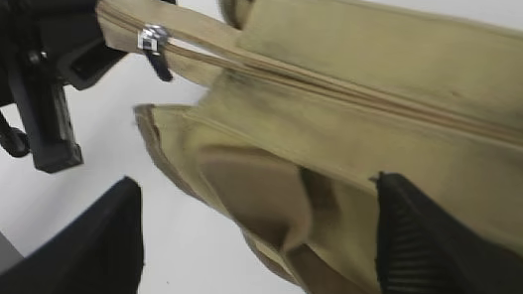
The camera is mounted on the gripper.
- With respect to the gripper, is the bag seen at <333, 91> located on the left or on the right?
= right
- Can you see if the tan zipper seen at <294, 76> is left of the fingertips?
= Nope
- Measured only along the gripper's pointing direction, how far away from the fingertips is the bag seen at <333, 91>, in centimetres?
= 9
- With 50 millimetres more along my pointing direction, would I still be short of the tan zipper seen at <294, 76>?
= Yep
